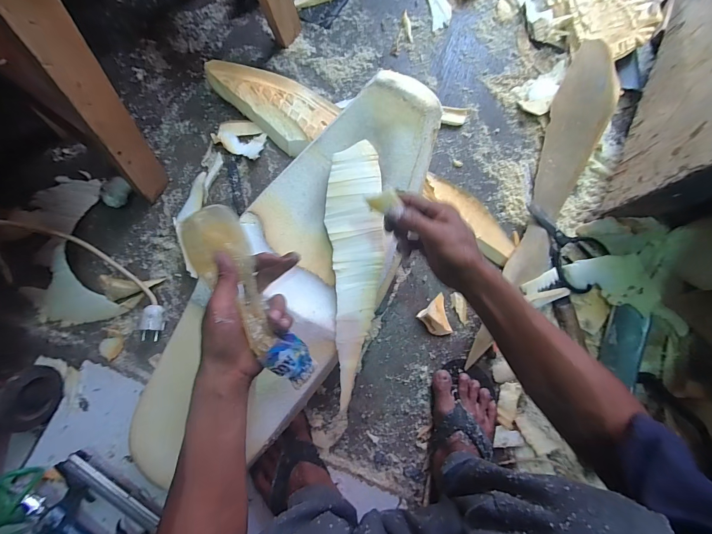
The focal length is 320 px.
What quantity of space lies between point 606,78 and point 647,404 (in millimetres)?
620

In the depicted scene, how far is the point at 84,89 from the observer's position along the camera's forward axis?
382 mm

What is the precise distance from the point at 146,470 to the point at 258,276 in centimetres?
31.6

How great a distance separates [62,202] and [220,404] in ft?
1.772

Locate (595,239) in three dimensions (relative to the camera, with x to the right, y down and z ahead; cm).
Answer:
(46.3, -5.2, 62.7)

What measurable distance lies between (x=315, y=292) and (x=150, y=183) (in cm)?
34.4

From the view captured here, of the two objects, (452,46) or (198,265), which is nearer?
(198,265)

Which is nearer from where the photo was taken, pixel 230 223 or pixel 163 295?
pixel 230 223

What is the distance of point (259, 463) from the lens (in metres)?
0.529

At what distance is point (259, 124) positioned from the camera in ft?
2.041

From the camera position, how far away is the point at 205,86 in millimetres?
635

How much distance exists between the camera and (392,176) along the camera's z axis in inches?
19.19

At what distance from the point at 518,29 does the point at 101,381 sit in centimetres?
105.2

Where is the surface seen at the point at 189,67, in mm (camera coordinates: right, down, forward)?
(-327, -391, 639)

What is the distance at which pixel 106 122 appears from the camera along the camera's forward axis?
429mm

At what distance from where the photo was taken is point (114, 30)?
63.1 cm

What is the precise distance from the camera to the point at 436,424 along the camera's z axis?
21.96 inches

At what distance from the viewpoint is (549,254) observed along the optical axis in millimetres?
626

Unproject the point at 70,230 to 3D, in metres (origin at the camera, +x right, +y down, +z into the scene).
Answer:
(-0.500, -0.064, 0.569)

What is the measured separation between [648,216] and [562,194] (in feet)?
0.467

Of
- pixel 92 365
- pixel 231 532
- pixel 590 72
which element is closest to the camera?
pixel 231 532

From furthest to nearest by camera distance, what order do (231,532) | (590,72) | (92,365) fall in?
(590,72) > (92,365) > (231,532)

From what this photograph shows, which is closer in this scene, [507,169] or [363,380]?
[363,380]
